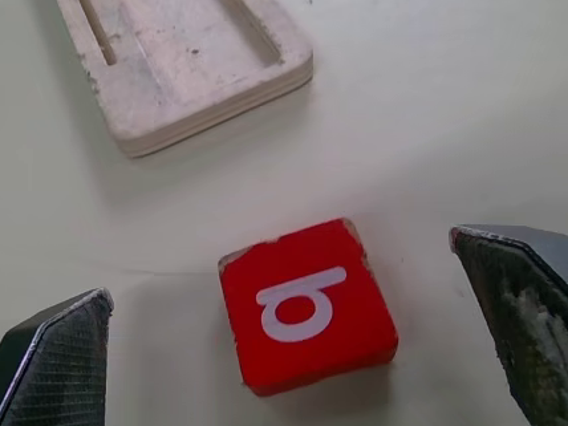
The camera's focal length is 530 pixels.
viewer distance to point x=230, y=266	11.2 cm
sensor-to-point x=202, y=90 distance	15.0 cm
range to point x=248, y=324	10.3 cm
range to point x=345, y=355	9.8 cm
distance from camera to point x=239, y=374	10.9 cm
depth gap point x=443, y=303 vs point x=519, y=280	3.2 cm
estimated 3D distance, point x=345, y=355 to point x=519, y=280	3.3 cm
